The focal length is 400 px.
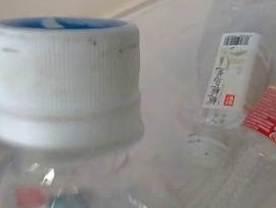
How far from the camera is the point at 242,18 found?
1.472ft

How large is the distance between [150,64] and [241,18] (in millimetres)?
130

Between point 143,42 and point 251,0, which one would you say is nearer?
point 251,0

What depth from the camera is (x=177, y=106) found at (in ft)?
1.527

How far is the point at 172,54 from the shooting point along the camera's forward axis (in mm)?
511

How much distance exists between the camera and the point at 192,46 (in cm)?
49.7

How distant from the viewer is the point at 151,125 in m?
0.474

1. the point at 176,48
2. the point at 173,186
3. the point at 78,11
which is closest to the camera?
the point at 173,186

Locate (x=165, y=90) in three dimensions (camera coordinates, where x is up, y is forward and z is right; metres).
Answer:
(0.015, 0.489, 0.032)

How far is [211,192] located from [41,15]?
0.458 metres

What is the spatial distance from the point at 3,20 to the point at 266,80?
0.466 m

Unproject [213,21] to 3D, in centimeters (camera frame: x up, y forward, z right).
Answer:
(9.3, 48.0, 8.7)

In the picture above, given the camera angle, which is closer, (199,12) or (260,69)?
(260,69)

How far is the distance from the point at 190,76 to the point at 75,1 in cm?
25.8

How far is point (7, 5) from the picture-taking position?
65.7cm

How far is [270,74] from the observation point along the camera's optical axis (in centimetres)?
40.8

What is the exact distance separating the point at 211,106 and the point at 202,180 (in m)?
0.078

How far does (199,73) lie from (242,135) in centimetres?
15.1

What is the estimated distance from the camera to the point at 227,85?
1.231 ft

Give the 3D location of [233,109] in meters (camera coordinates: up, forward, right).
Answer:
(-0.005, 0.363, 0.086)

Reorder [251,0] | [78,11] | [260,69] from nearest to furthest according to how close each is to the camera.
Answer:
1. [260,69]
2. [251,0]
3. [78,11]

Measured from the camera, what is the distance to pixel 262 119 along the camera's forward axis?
323mm
